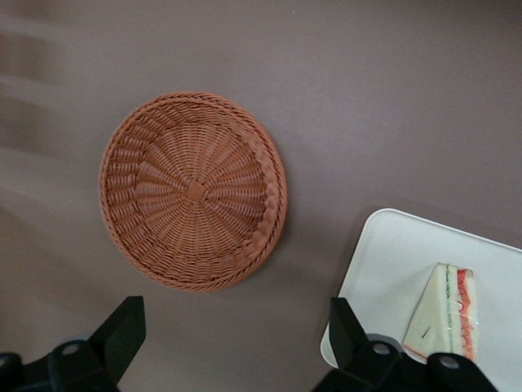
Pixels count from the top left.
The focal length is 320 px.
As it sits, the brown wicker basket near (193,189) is 5.8 cm tall.
